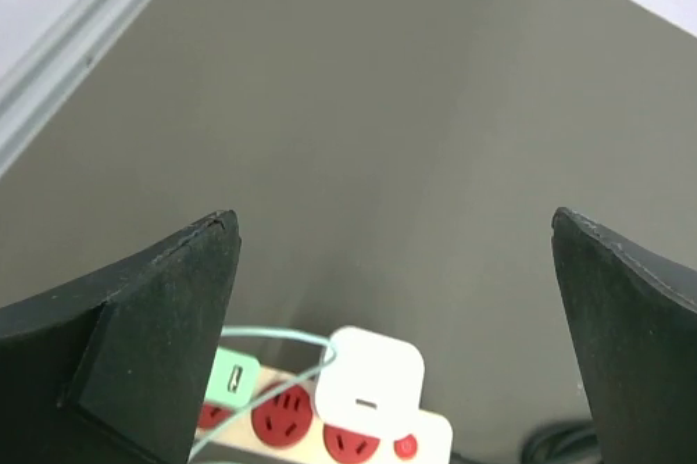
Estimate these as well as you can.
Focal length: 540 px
What is the remaining forward travel for the fingers to reach the green adapter at 231,381 in mm? Leave out the unit.
Answer:
8
Would the gripper have to move left or right to meet the beige strip at 428,438?
Answer:
right
